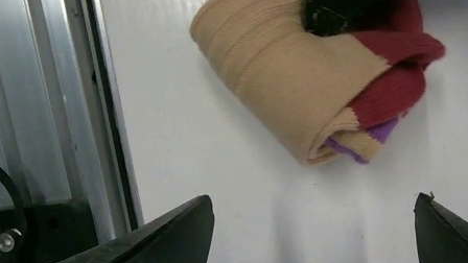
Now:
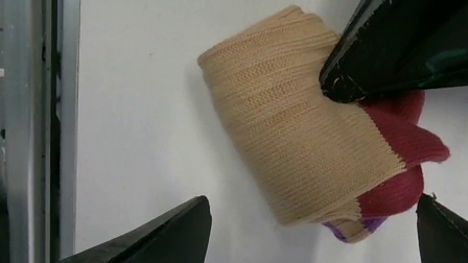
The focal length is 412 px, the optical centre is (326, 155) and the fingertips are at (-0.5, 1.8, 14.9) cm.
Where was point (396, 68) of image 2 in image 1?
out of view
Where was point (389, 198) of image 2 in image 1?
[385, 101]
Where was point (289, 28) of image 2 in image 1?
out of view
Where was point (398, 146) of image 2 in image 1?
[380, 49]
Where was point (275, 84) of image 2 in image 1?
[248, 28]
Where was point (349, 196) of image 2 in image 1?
[338, 105]
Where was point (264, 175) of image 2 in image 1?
[266, 114]
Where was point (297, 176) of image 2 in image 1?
[288, 102]
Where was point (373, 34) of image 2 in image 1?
out of view
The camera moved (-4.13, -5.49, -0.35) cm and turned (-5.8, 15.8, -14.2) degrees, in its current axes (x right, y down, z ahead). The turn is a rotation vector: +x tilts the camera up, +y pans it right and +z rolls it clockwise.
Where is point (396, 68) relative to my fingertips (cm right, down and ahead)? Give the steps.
In image 1: out of view, so can't triangulate
Estimated depth ≈ 16.3 cm
Right of the camera = (x - centre x) * depth / focal length = (396 - 326) * 16.3 / 412 = 2.8 cm
Down from the camera = (y - centre y) * depth / focal length = (68 - 155) * 16.3 / 412 = -3.4 cm
From the fingertips = (right, down, depth) - fingertips = (2.8, -3.4, 16.3) - (-0.5, 1.8, 14.9) = (3.3, -5.2, 1.4) cm
Would closing now pinch that exact spot? no
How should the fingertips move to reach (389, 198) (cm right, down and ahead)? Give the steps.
In image 1: (385, 101)
Lens distortion: small
With the camera's turn undone = (385, 101) rotated by (5.8, -15.8, 14.2) degrees = (289, 61)
Shift in y = 61 - 198 = -137 px
Pixels from centre = 61 - 155 = -94 px
Depth = (focal length * move down - pixels from centre * move ahead) / shift = (412 * (-5.49) - (-94) * (-0.35)) / (-137) = (-2261.88 - 32.9) / (-137) = -2294.78 / (-137) = 16.8 cm
Right of the camera = (x - centre x) * depth / focal length = (389 - 326) * 16.8 / 412 = 2.6 cm
Down from the camera = (y - centre y) * depth / focal length = (198 - 155) * 16.8 / 412 = 1.8 cm
From the fingertips = (right, down, depth) - fingertips = (2.6, 1.8, 16.8) - (-0.5, 1.8, 14.9) = (3.1, 0.0, 1.9) cm
Would closing now pinch that exact spot? maybe
